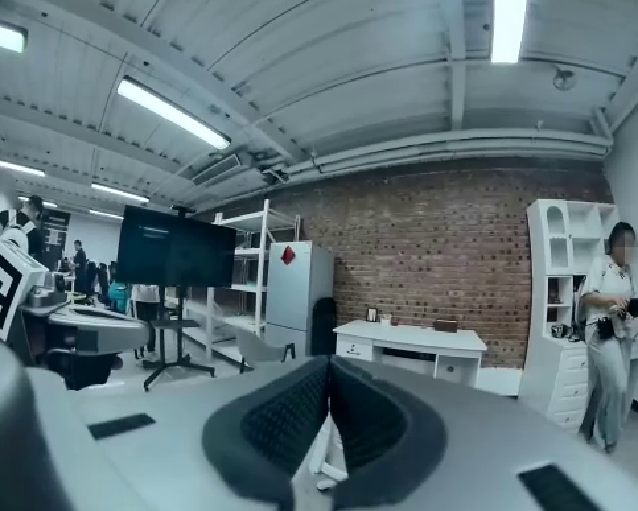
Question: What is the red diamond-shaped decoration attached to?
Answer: The red diamond-shaped decoration is on the front of the fridge.

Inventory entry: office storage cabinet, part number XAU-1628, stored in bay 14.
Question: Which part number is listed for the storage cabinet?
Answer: XAU-1628

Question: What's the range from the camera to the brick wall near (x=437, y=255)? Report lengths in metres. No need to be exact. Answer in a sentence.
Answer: Measured from the camera, the brick wall near (x=437, y=255) is 1.8 m away.

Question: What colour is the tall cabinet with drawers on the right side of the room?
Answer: The tall cabinet is white.

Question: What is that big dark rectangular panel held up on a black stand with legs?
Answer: A large screen

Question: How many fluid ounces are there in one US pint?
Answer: There are 16 US fluid ounces in one US pint.

